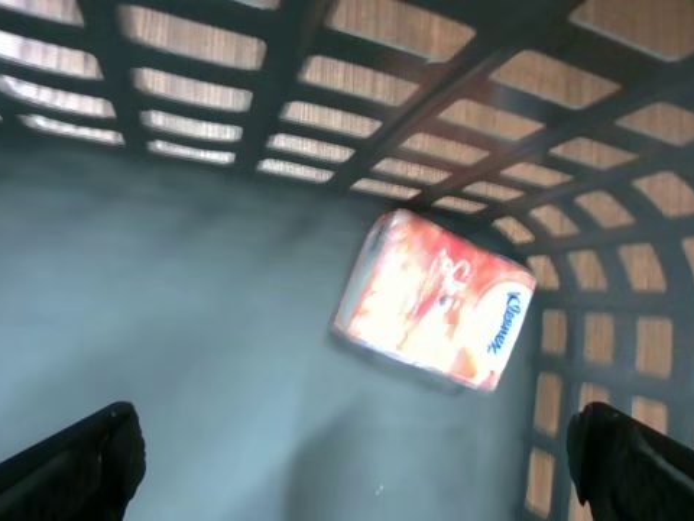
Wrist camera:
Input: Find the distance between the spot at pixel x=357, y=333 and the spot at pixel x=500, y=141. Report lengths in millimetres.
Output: approximately 88 millimetres
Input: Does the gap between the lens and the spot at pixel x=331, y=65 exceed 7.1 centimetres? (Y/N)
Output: Y
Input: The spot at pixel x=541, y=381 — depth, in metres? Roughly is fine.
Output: approximately 0.21 metres
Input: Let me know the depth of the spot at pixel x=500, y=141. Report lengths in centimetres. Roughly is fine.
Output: approximately 13 centimetres
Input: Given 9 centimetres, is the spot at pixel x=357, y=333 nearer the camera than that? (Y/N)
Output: N
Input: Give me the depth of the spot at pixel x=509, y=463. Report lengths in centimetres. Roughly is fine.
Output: approximately 21 centimetres
